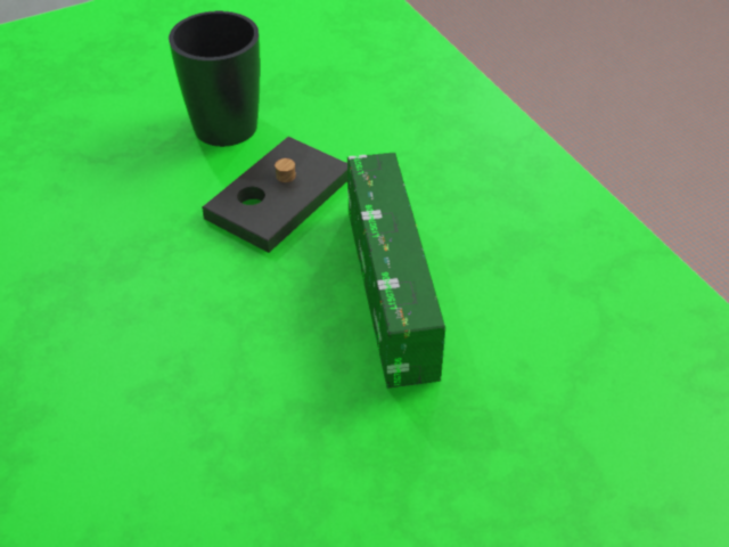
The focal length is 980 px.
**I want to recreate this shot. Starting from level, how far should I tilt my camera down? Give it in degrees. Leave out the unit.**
46

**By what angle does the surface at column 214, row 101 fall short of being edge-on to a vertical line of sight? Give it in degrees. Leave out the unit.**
5

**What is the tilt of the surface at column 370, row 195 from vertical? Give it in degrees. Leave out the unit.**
90

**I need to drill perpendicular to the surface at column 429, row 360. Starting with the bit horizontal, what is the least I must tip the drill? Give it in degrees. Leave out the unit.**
0

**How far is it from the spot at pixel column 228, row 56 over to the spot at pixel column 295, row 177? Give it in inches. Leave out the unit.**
3

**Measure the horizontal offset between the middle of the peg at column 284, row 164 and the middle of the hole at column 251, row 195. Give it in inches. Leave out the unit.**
1

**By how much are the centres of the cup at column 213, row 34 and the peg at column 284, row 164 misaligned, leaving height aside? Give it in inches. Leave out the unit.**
3

